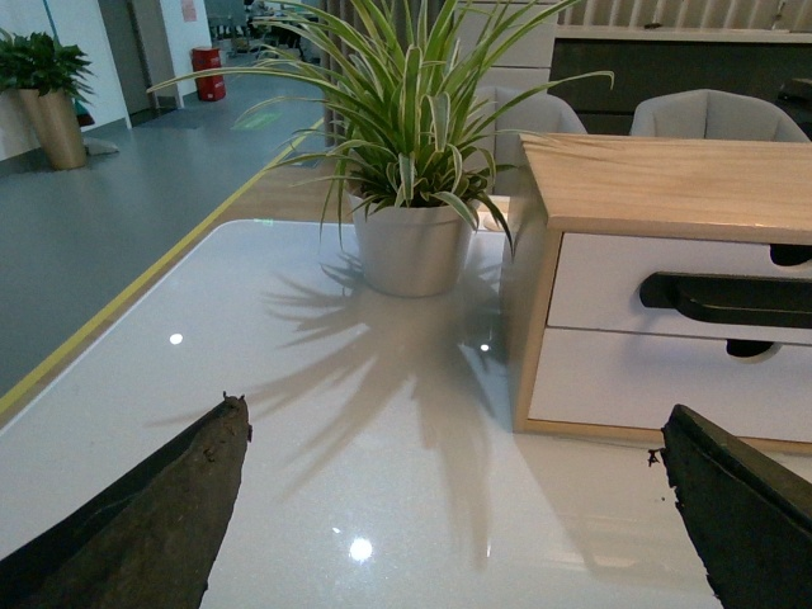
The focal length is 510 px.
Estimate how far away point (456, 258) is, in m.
0.639
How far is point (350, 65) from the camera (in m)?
0.561
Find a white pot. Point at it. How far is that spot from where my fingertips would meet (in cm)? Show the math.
Where the fingertips would meet: pixel (449, 418), depth ≈ 10.2 cm
White pot: pixel (409, 248), depth ≈ 60.4 cm
Ahead = object depth − fingertip depth = 60.4 − 10.2 = 50.2 cm
Right of the fingertips ≈ -0.4 cm
Down from the fingertips ≈ -9.7 cm
Straight-line distance = √(ahead² + right² + down²) = √(50.2² + (-0.4)² + (-9.7)²) = 51.1 cm
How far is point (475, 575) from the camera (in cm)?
34.7
